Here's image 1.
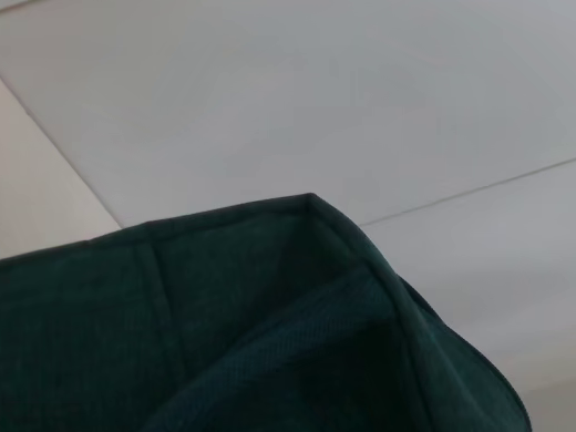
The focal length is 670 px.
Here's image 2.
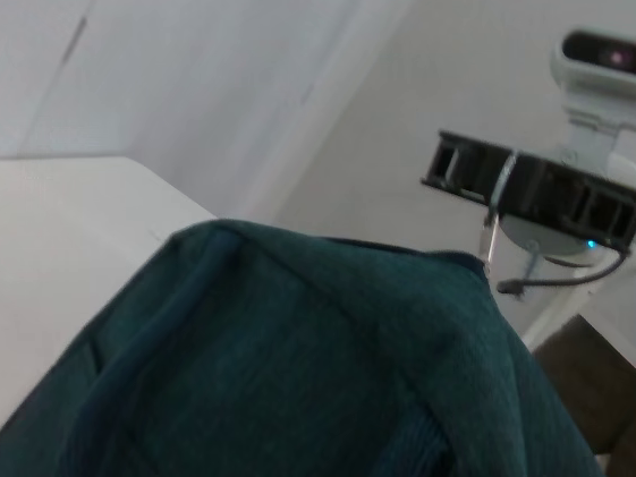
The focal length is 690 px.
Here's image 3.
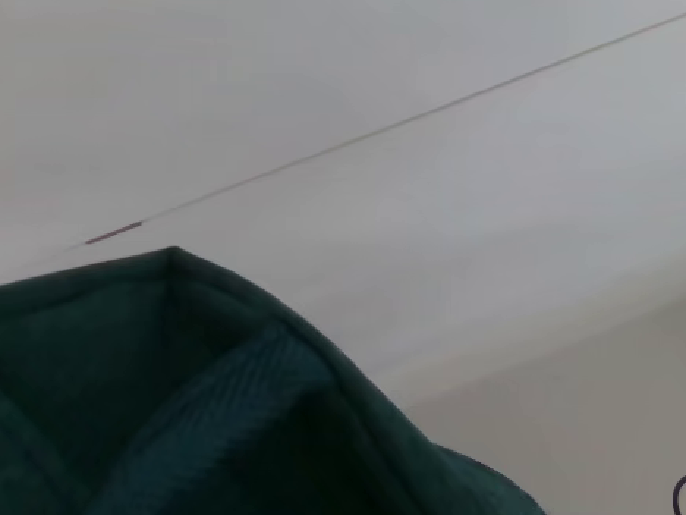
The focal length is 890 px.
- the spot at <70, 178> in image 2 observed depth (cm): 67
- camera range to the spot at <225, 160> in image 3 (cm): 62
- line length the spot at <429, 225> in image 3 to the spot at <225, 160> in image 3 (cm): 32
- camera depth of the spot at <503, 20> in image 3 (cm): 60
